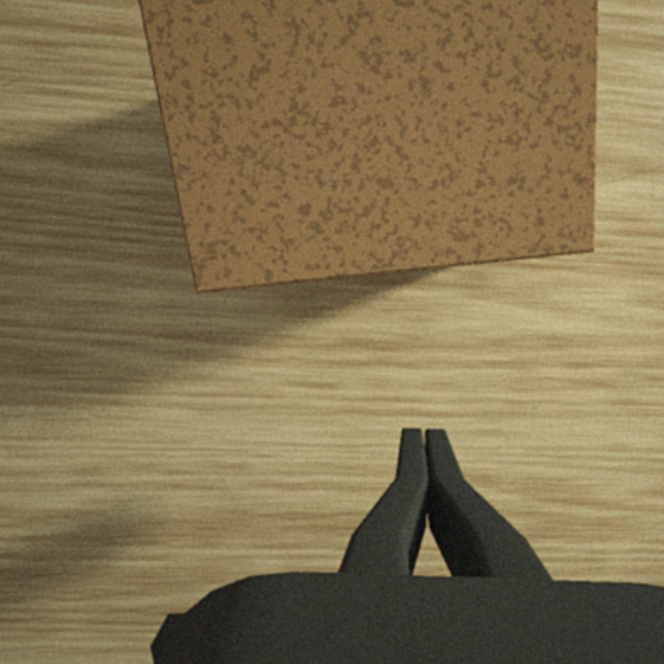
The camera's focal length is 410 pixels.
**Question:** After going 13 centimetres forward, am I still short of the spot at x=602, y=231? Write 1 for yes and 0 for no.
**Answer:** 0

**Question:** Along the approach axis only, how far from the fingertips to the spot at x=599, y=541?
**Answer:** 5 centimetres ahead.

**Question:** What's the spacing between the jaw tips and the box at pixel x=375, y=132?
**Answer:** Distance is 9 centimetres.

**Question:** Should the hand be moved left or right to match up with the spot at x=602, y=231?
**Answer:** My answer: right.

**Question:** does the tool need to go right to center on the spot at x=599, y=541
Write 1 for yes and 0 for no.
**Answer:** 1

